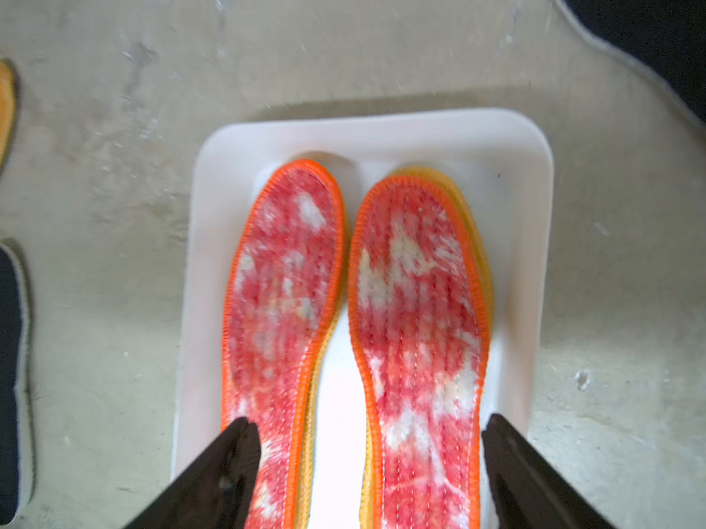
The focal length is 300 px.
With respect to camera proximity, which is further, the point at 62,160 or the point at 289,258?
the point at 62,160

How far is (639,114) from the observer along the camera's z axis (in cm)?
14.2

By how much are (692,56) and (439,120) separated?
0.401 feet

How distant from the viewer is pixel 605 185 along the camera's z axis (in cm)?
14.6

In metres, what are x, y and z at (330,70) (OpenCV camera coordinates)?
(-0.014, -0.120, 0.198)

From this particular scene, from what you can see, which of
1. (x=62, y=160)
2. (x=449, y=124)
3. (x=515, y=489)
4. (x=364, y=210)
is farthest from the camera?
(x=62, y=160)

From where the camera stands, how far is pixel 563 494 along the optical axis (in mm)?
63

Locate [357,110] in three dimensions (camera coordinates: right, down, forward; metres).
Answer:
(0.003, -0.093, 0.191)

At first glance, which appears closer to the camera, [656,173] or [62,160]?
[656,173]

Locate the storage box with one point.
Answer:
(370, 124)

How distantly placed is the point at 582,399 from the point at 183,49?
0.348 metres

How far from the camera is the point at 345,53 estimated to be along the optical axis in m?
0.195

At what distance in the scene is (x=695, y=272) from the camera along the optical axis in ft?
0.438

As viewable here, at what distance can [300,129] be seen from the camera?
0.161 metres

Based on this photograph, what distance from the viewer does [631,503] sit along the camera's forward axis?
14.0 centimetres

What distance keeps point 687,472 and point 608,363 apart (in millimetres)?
55

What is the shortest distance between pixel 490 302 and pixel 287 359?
0.119 metres

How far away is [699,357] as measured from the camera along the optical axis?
13.2 centimetres
